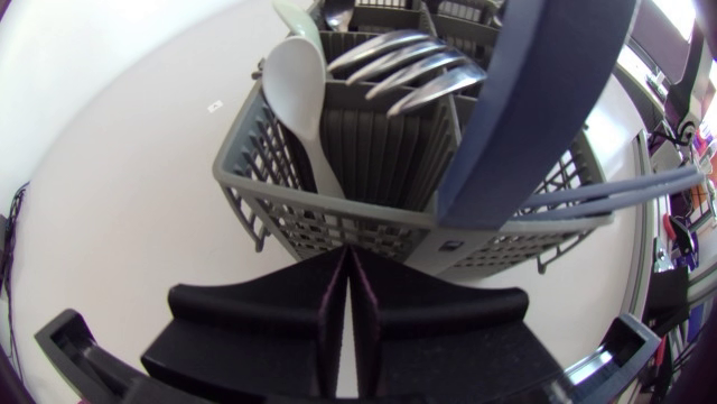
**Question:** depth from camera for the spot at 231,278
No need to be exact.
**Answer:** roughly 163 mm

**Question:** Next: the spot at 214,37 or the spot at 211,205, which is closer to the camera?
**Answer:** the spot at 211,205

**Question:** Depth of the spot at 192,131 from the viewer? No need to be exact.
**Answer:** roughly 241 mm

**Question:** depth from camera for the spot at 275,37
No need to be exact.
**Answer:** roughly 345 mm

**Question:** How much distance separates the camera from the spot at 222,15? No need to be exact.
**Answer:** roughly 445 mm

**Question:** Tell me the distance from the viewpoint to the spot at 166,33. No need to be exact.
**Answer:** roughly 396 mm

**Question:** How far are the spot at 211,205 and the spot at 222,15 from each other? No need to be exact.
**Answer:** roughly 512 mm

